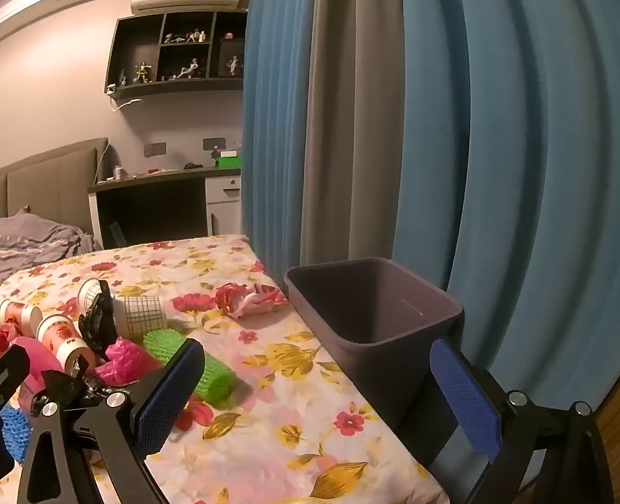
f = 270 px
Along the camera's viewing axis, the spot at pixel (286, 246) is 0.831 meters out.
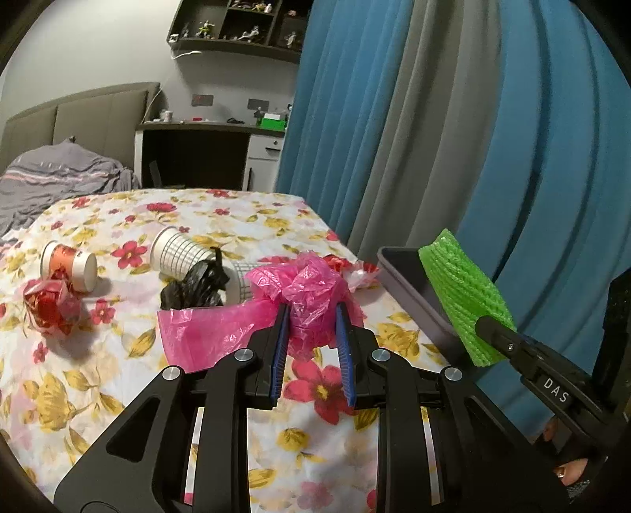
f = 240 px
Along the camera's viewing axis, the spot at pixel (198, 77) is 1.350 meters out.
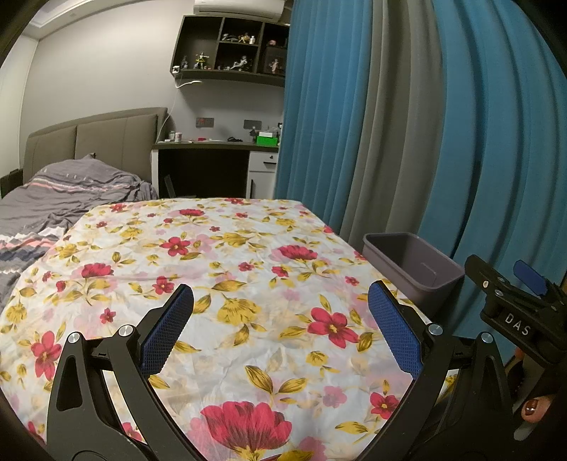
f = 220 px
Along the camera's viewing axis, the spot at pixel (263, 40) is 1.403 meters out.
